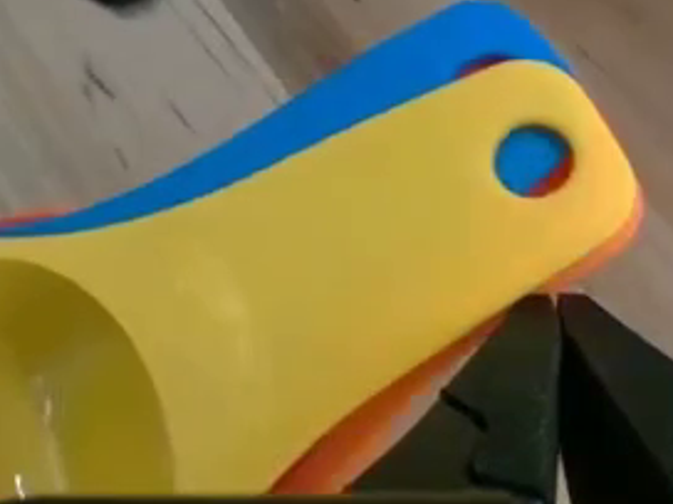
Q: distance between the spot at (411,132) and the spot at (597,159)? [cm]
approx. 2.5 centimeters
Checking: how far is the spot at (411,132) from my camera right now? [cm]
approx. 10.8 centimeters
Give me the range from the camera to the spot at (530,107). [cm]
approx. 10.5 centimeters
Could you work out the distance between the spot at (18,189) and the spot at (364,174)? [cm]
approx. 13.2 centimeters
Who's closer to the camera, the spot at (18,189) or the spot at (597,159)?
the spot at (597,159)
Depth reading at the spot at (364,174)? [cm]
approx. 10.9 centimeters
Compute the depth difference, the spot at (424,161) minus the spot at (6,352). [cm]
approx. -3.2 centimeters
